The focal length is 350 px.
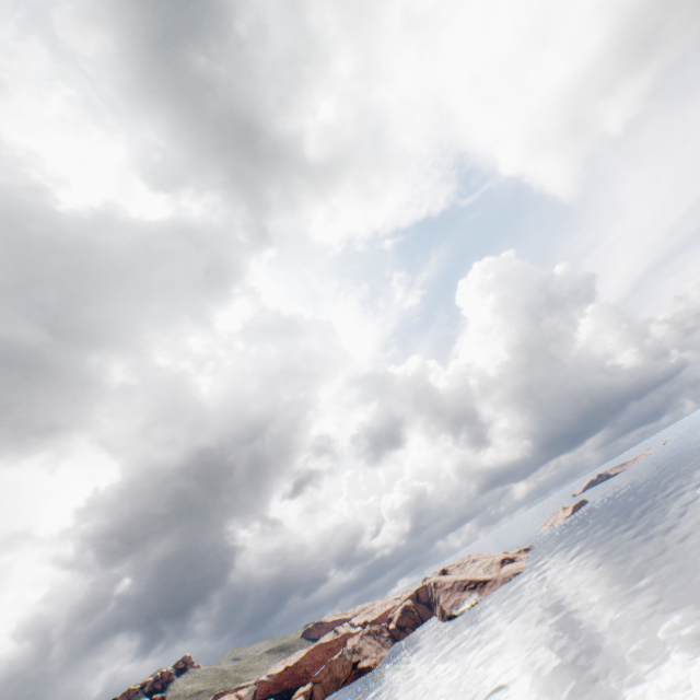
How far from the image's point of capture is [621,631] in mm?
42781

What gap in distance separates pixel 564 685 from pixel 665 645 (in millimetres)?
11579

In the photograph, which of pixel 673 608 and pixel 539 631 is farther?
pixel 539 631

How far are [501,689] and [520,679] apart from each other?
2.86m

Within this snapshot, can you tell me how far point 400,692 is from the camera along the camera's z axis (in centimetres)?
6869

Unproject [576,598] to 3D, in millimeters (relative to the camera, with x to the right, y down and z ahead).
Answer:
(39818, 43656, 61406)

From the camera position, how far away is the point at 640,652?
3681 cm

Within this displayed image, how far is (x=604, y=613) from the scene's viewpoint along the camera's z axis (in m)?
50.0

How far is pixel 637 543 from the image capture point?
70.8 meters

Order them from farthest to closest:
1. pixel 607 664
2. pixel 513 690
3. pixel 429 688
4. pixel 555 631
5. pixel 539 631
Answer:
pixel 429 688 → pixel 539 631 → pixel 555 631 → pixel 513 690 → pixel 607 664

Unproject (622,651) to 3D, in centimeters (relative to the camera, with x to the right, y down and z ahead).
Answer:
(3026, 3342, 3881)

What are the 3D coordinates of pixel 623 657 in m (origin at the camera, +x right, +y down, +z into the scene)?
(29.40, 33.04, 37.56)

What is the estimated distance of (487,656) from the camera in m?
60.3

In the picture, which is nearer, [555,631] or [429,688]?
[555,631]

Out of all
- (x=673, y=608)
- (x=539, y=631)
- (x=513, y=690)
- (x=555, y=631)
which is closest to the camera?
(x=673, y=608)

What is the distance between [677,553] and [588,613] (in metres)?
16.9

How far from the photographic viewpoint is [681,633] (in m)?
35.7

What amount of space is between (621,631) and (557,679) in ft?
32.8

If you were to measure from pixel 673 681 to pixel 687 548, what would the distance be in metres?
34.3

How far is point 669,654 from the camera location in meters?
33.8

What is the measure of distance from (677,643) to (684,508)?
5559 cm

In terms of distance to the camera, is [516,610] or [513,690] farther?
[516,610]

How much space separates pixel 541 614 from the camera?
6425 centimetres
